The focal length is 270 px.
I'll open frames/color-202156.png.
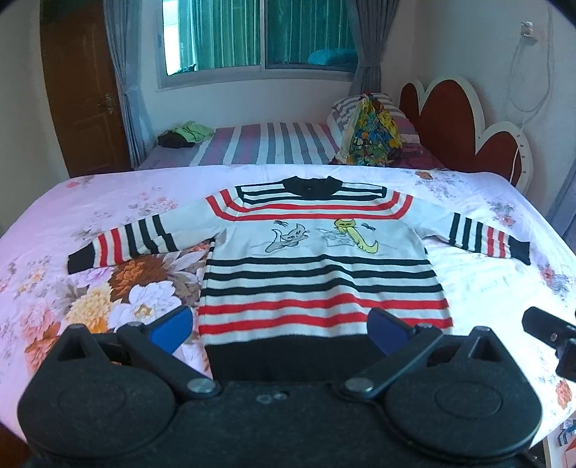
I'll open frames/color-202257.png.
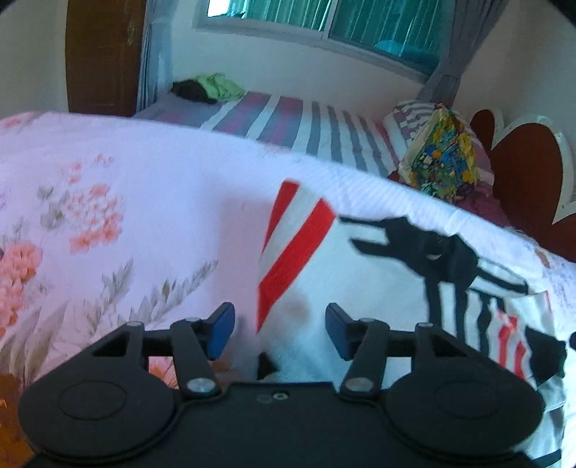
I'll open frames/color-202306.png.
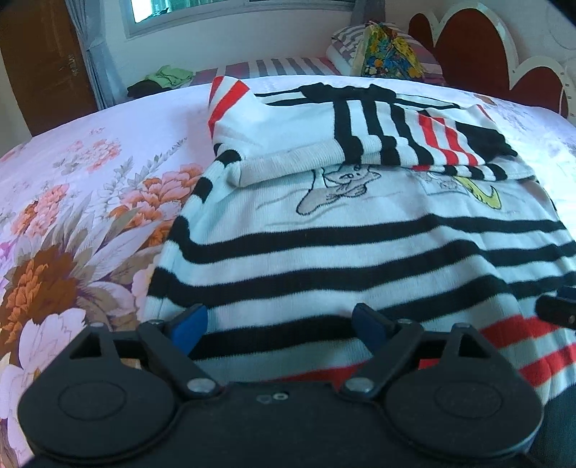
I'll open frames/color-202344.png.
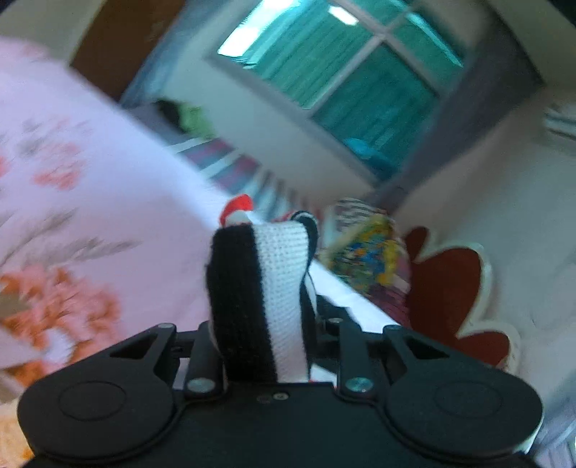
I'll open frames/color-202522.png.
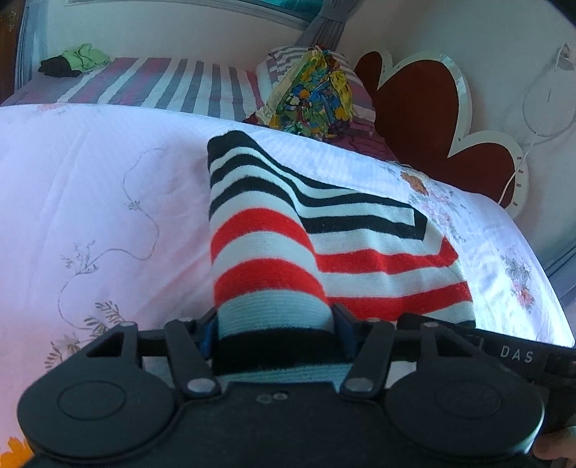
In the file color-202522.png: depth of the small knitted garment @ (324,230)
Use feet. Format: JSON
{"value_ft": 0.6}

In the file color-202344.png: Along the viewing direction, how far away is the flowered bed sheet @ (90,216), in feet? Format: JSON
{"value_ft": 0.7}

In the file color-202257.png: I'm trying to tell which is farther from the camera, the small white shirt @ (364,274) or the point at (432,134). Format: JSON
{"value": "point at (432,134)"}

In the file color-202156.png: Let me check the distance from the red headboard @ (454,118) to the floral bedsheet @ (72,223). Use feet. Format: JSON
{"value_ft": 6.0}

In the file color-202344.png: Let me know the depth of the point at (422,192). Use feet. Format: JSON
{"value_ft": 5.7}

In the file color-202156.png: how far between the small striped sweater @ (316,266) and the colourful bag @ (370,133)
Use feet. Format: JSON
{"value_ft": 4.0}

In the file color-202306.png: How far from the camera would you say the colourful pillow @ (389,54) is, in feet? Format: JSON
{"value_ft": 3.1}

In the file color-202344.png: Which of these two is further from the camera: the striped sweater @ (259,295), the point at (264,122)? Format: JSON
{"value": "point at (264,122)"}

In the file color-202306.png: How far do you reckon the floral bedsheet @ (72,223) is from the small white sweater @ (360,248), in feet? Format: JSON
{"value_ft": 0.9}

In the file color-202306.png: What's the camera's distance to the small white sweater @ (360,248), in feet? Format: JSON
{"value_ft": 0.6}

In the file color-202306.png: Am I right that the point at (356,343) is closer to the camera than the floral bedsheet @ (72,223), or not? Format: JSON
{"value": true}

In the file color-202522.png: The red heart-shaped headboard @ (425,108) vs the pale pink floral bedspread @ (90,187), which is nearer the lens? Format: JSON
{"value": "pale pink floral bedspread"}

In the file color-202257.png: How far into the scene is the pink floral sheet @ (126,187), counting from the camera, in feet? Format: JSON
{"value_ft": 0.8}

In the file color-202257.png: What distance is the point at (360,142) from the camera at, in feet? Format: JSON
{"value_ft": 3.8}

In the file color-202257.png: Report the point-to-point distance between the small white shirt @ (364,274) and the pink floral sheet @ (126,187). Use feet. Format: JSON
{"value_ft": 0.9}

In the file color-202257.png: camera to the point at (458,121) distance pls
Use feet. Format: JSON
{"value_ft": 3.3}

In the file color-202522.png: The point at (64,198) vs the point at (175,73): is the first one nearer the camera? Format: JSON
{"value": true}

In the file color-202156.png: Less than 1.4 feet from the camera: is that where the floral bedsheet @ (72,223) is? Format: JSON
{"value": false}

